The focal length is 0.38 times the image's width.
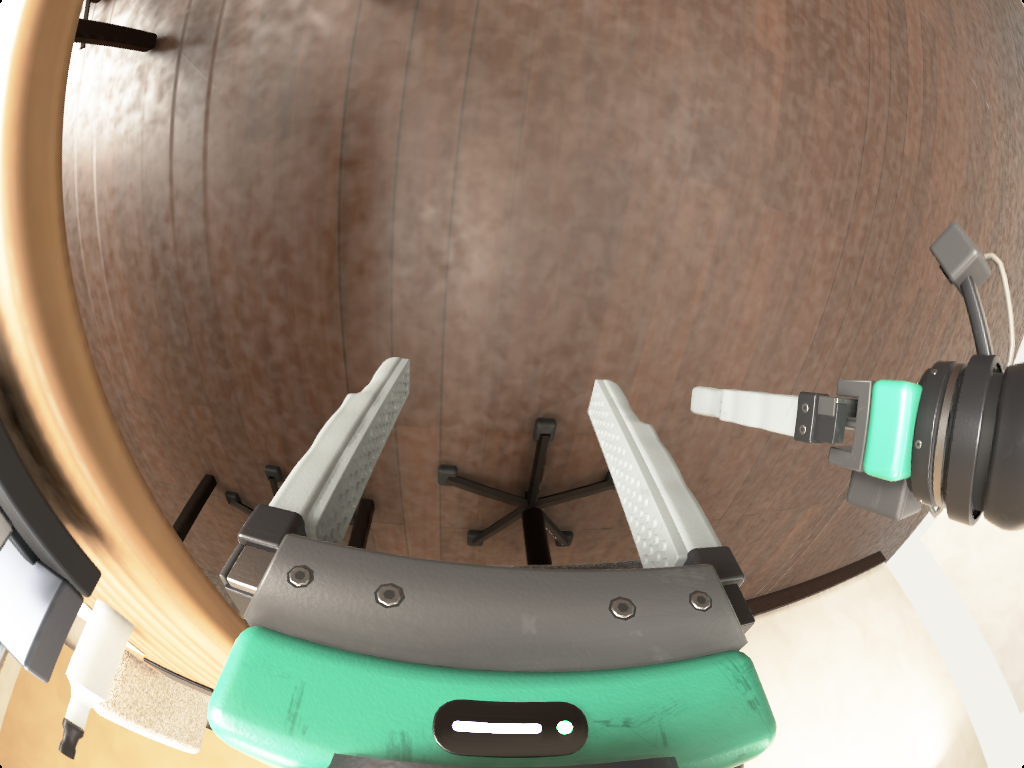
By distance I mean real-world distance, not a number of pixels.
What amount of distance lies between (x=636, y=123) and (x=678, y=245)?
31.3 cm

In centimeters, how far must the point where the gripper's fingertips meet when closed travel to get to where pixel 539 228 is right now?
73.0

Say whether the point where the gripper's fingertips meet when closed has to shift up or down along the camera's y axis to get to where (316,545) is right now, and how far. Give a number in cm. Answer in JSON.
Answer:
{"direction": "down", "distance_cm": 2.7}

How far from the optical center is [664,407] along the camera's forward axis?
1.086 meters

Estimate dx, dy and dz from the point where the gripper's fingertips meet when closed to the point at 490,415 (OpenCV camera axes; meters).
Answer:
(-0.054, 0.086, 0.884)

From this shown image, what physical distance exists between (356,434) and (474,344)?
0.844 metres

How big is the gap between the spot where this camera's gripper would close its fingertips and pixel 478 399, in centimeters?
86.0

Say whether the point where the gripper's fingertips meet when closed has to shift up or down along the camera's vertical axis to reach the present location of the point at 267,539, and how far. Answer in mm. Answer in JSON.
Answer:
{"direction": "down", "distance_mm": 30}

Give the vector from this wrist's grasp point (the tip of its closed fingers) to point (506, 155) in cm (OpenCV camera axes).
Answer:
(-0.7, -48.7, 55.1)

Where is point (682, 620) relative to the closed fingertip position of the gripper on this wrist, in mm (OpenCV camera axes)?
(33, 38, -118)

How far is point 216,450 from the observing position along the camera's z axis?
1.058m

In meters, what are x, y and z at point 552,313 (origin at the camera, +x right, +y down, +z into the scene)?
(0.098, -0.170, 0.914)

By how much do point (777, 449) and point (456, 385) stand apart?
1237 mm

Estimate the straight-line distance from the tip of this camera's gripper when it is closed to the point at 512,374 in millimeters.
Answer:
824

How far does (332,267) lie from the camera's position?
2.656 ft

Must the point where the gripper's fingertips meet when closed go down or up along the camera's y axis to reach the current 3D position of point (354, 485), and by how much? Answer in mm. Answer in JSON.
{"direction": "down", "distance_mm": 27}

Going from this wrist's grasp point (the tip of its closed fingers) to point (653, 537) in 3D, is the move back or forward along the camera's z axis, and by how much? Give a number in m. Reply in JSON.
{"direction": "back", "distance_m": 0.078}

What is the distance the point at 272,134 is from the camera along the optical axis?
626mm

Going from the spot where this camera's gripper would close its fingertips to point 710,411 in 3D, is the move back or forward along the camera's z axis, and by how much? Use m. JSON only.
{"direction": "forward", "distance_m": 0.045}

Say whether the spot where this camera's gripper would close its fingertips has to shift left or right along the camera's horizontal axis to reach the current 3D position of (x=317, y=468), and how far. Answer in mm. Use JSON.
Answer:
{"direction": "left", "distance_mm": 45}
